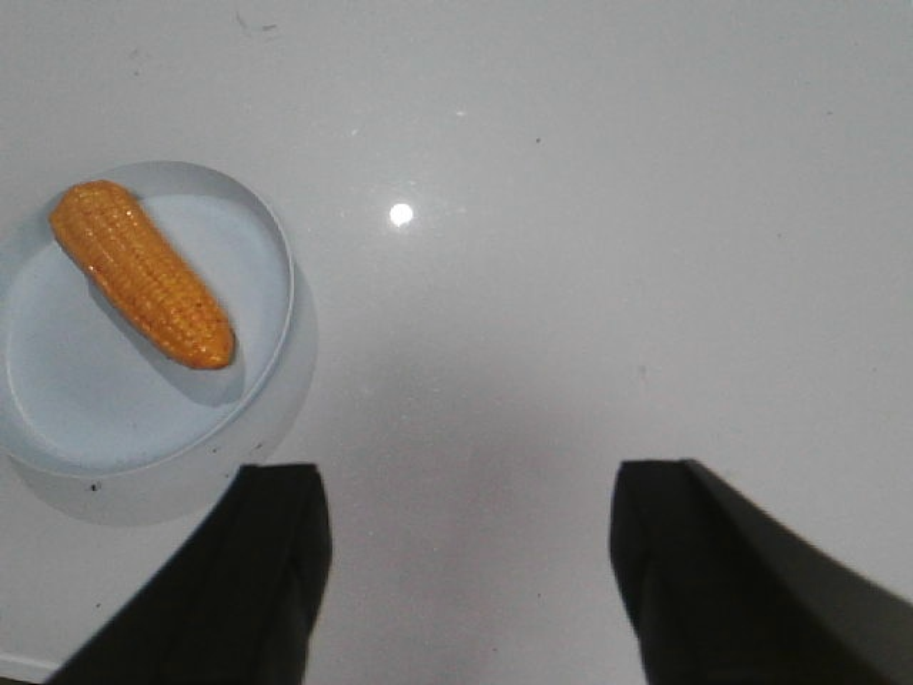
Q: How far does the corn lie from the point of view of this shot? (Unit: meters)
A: Approx. 0.370 m.
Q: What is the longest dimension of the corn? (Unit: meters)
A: Approx. 0.128 m.
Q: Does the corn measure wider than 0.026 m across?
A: Yes.
